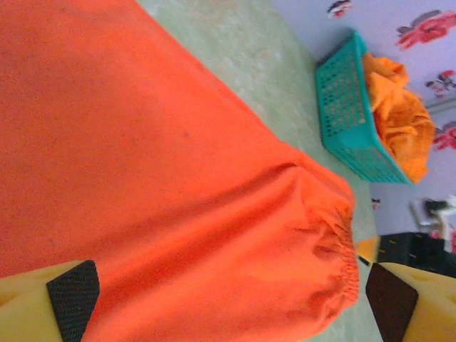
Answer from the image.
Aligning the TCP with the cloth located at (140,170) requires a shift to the left.
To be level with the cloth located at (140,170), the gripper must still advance 117 mm.
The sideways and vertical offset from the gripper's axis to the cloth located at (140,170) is 71 mm to the left and 32 mm down.
